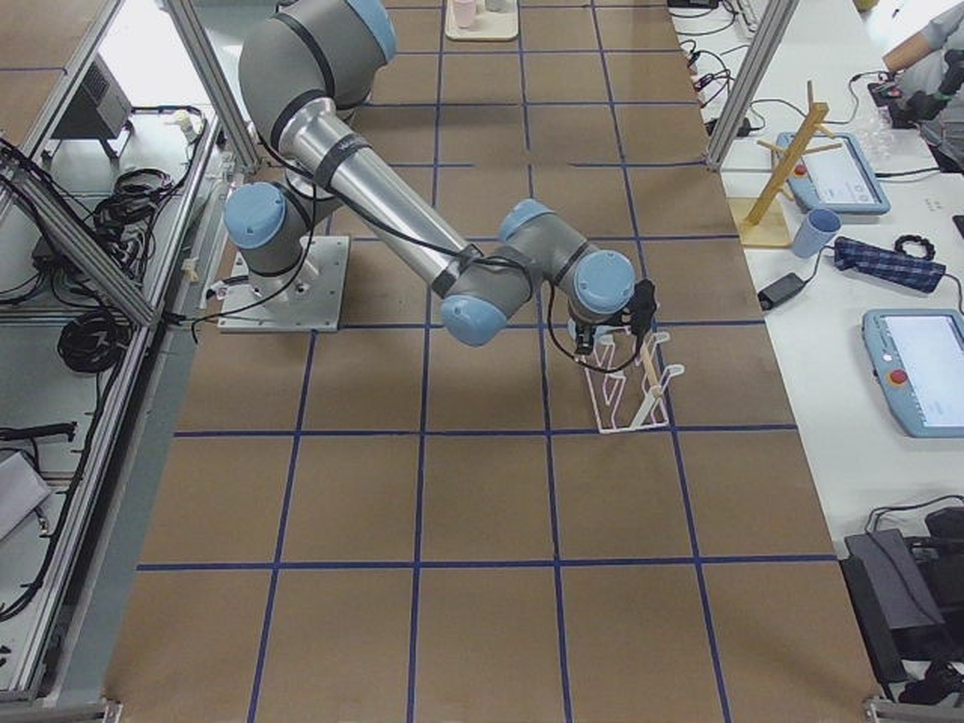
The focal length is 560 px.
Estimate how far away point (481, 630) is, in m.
0.897
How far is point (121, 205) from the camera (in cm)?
220.0
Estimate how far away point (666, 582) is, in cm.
92.9
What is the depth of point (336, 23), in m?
0.690
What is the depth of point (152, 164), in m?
2.353
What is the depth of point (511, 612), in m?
0.909
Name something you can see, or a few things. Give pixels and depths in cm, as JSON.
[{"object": "black bead bracelet", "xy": [901, 240], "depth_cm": 138.4}, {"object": "blue cup on desk", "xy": [818, 226], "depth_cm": 130.0}, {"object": "wooden mug tree stand", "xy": [765, 217], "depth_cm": 139.5}, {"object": "aluminium frame post", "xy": [755, 73], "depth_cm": 117.8}, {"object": "black power adapter", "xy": [788, 285], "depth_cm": 129.7}, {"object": "cream serving tray", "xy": [482, 29], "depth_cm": 171.2}]
